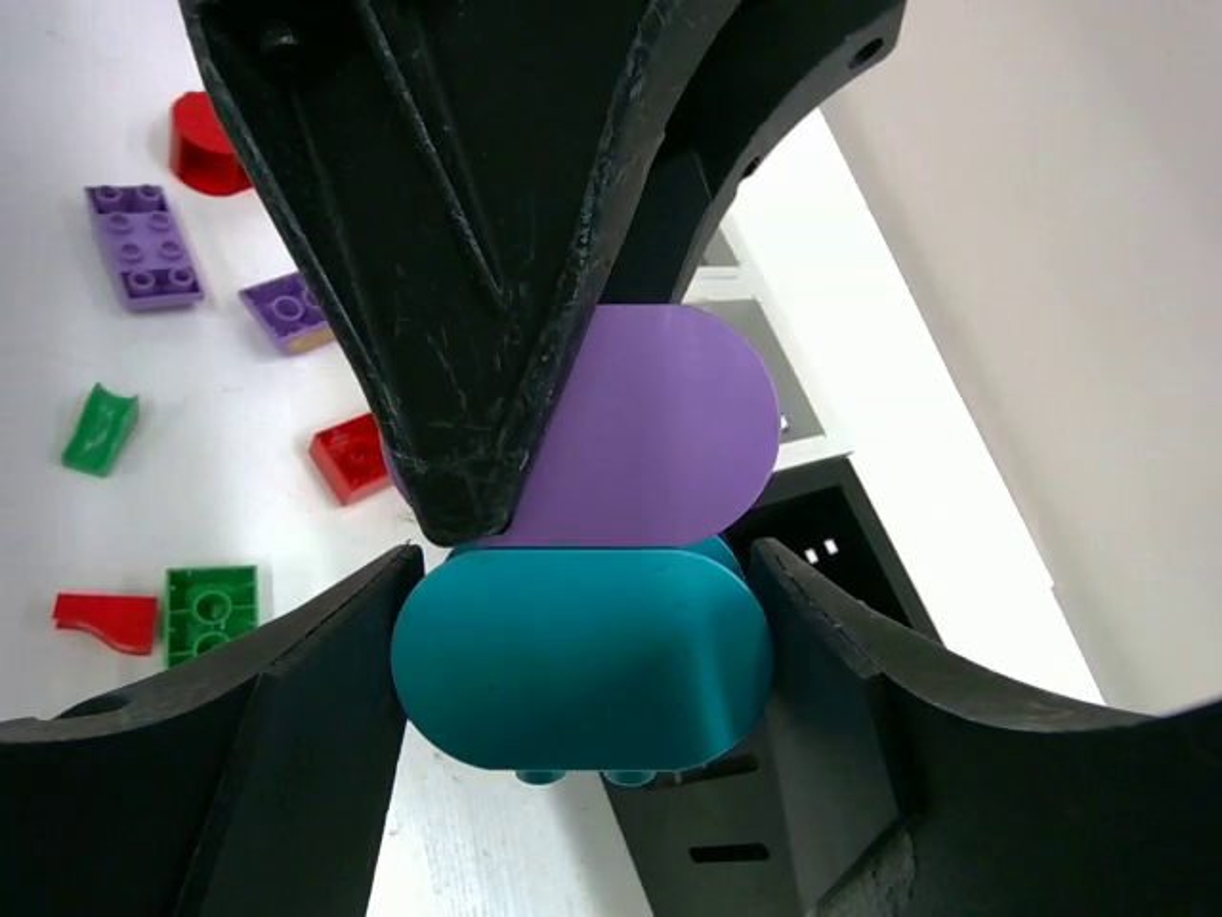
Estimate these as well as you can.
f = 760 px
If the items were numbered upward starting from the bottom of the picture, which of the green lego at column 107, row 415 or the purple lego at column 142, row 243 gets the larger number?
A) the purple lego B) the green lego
A
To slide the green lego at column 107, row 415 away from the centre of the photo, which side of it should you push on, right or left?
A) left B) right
B
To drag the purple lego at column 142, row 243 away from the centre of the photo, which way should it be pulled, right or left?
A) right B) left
B
